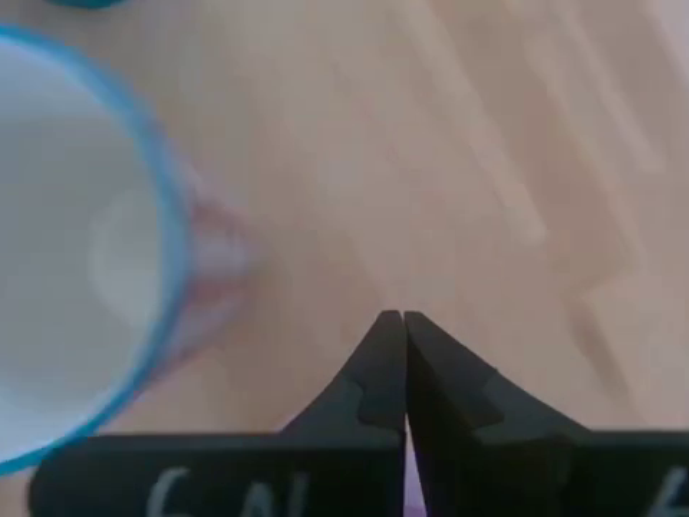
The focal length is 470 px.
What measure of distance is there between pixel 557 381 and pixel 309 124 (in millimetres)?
259

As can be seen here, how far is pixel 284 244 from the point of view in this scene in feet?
1.111

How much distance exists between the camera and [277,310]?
0.337m

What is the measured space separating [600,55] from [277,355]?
1.057ft

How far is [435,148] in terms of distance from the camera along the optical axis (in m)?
0.337

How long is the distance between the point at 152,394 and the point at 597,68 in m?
0.402

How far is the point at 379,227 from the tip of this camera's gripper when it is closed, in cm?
23.2

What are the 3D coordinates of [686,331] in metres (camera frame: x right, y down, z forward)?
(0.249, 0.053, 0.327)

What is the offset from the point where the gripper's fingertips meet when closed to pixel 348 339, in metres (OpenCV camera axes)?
(-0.011, 0.039, 0.226)

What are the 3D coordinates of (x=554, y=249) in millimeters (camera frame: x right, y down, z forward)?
(153, -7, 332)

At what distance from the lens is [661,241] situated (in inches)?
12.95

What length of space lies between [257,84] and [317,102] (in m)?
0.046

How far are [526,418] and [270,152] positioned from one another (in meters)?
0.307

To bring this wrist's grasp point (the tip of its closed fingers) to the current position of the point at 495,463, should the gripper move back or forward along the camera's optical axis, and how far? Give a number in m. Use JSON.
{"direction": "back", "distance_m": 0.057}

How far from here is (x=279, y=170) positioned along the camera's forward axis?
1.115 feet

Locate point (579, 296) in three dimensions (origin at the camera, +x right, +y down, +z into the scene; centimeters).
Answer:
(17.0, 2.7, 33.0)

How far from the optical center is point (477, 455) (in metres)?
0.057

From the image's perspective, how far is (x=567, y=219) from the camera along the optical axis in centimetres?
33.2

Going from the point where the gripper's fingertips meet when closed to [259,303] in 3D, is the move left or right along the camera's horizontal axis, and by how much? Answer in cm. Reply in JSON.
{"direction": "left", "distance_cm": 7.5}

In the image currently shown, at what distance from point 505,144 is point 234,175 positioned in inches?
7.82

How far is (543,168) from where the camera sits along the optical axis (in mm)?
333

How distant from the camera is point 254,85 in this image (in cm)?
34.2
